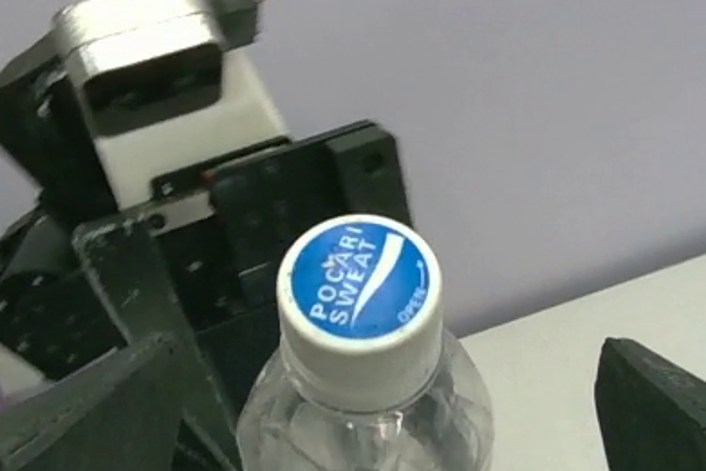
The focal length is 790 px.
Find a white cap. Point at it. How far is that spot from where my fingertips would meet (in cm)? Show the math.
Where the fingertips would meet: pixel (388, 348), depth: about 14.9 cm
White cap: pixel (360, 275), depth: about 14.3 cm
Forward = object depth - fingertip depth = 14.3 - 14.9 = -0.6 cm
Right of the fingertips: about -0.5 cm
Down from the fingertips: about -1.4 cm
Total distance = sqrt(forward^2 + right^2 + down^2) = sqrt((-0.6)^2 + (-0.5)^2 + (-1.4)^2) = 1.6 cm
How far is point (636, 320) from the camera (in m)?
0.80
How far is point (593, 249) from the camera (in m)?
0.82
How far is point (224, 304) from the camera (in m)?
0.26
